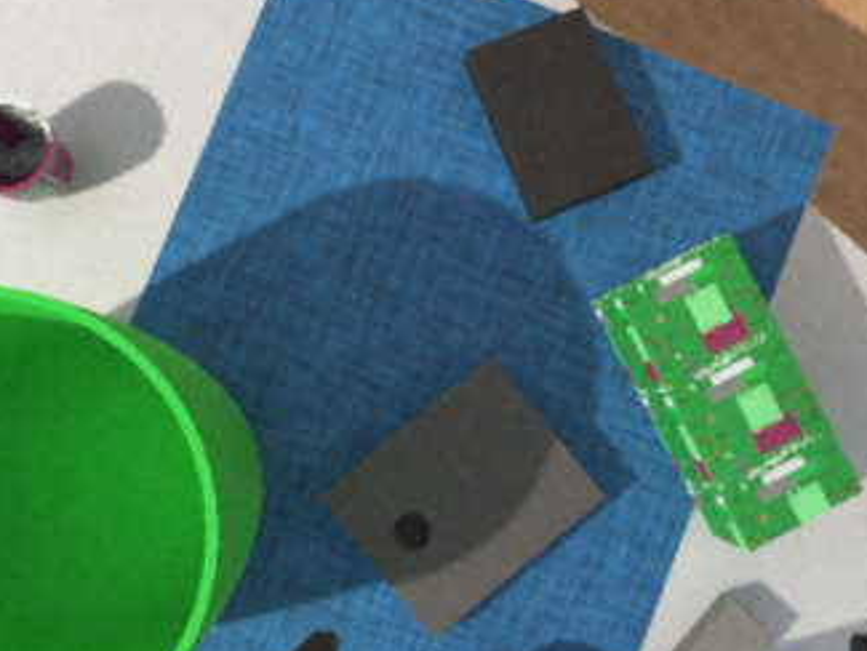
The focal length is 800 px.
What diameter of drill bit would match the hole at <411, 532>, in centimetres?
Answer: 2.2cm
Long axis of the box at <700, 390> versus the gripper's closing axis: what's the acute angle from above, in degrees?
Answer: 62°
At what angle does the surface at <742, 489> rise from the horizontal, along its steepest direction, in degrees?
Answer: 0°
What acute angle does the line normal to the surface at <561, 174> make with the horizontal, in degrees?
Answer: 90°
